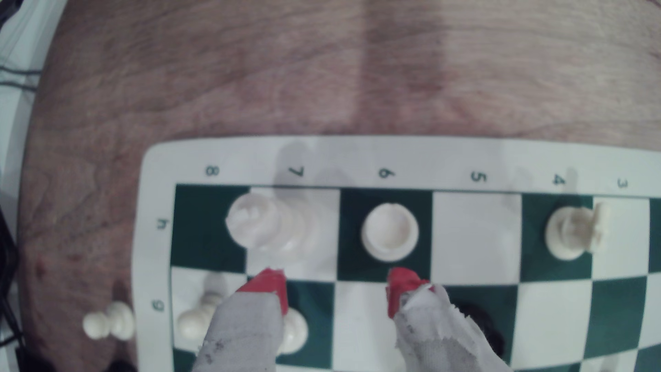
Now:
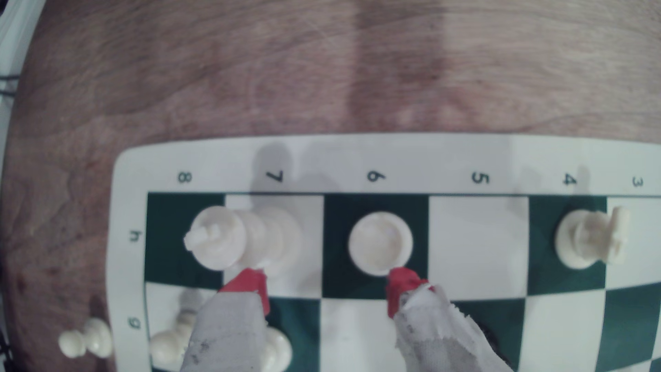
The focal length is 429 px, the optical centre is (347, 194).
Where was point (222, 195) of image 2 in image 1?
[247, 188]
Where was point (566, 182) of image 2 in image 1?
[555, 182]
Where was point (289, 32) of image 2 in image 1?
[310, 43]
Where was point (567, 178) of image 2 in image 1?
[556, 178]
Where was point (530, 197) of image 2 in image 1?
[523, 195]
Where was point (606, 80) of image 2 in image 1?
[595, 91]
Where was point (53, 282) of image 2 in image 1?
[75, 268]
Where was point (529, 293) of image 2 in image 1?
[521, 281]
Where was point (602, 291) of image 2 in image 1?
[589, 282]
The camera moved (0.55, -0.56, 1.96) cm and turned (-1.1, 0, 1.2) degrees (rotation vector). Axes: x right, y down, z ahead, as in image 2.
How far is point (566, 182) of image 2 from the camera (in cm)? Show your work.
Same point in image 1: (555, 182)
Lens distortion: too large to triangulate
Depth by eye ≈ 14.4 cm
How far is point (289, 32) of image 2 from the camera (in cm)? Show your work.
Same point in image 1: (310, 43)
Lens distortion: too large to triangulate
Depth by eye ≈ 16.3 cm
